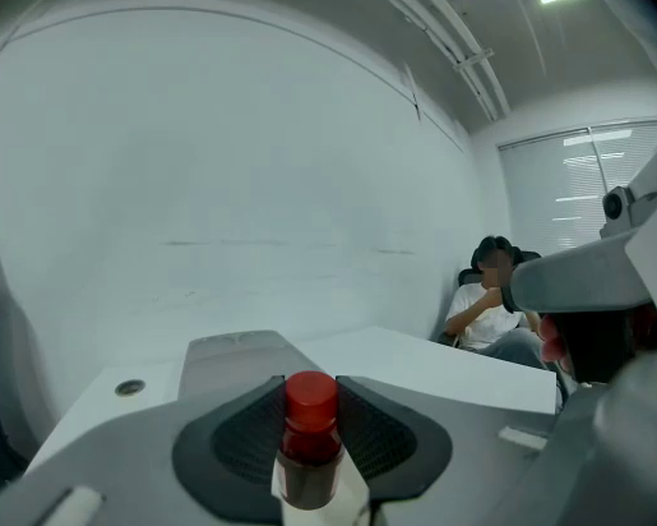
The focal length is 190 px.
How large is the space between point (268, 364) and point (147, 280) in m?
0.373

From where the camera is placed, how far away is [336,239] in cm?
67.0

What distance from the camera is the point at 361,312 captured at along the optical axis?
2.369 ft

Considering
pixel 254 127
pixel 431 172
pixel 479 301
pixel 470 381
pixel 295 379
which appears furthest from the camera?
pixel 431 172

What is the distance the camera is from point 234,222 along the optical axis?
1.581 feet

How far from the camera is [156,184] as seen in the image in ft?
1.197

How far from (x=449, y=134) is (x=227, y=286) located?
6.758 ft

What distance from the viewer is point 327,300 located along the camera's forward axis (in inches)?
25.11

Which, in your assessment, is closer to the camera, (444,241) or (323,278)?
(323,278)

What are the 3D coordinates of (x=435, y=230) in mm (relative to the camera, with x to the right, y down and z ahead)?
(633, -201, 1079)

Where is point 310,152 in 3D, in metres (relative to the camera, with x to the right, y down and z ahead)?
(-0.056, -0.386, 0.630)

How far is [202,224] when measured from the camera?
43.4cm

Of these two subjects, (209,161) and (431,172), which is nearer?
(209,161)

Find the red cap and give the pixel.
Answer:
[311,402]

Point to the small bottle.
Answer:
(311, 467)

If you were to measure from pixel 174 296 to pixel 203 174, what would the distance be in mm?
331

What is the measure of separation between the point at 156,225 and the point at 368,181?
2.452 feet

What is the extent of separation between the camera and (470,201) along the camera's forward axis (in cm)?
152.5

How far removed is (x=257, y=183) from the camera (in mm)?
523
